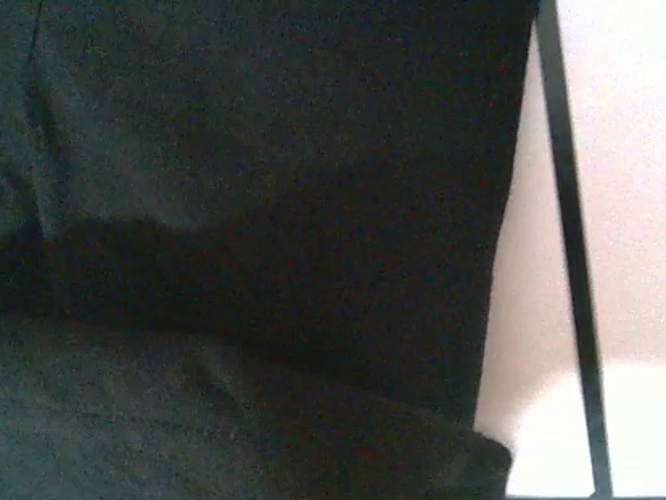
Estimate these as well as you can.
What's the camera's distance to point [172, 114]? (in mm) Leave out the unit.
133
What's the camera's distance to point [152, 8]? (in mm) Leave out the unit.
133
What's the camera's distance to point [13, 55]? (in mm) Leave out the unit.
147
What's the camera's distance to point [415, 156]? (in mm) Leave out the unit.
117
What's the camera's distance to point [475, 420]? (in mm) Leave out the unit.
123
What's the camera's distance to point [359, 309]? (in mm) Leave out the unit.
122
